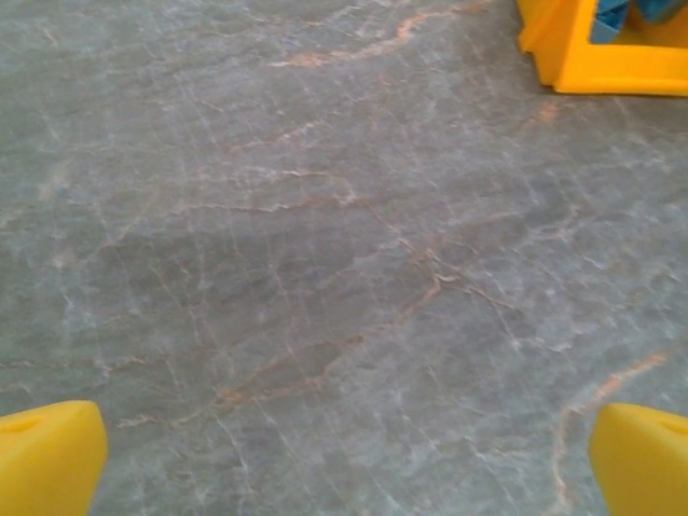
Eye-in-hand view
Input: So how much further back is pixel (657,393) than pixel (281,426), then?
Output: 4.0cm.
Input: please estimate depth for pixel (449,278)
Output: 27.2cm.
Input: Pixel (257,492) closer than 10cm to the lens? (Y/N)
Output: N.
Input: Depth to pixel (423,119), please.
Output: 30.9cm.
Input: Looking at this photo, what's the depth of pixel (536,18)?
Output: 32.5cm.
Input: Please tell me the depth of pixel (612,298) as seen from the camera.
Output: 28.5cm.
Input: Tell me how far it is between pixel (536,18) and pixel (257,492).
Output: 33.2cm.
